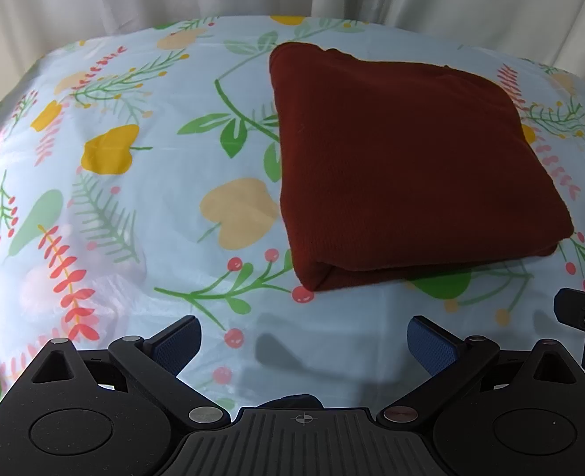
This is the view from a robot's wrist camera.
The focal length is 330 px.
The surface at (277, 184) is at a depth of 270 mm.
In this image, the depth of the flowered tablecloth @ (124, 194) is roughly 273 mm.
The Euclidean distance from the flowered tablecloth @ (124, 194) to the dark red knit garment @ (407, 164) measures 240 mm.
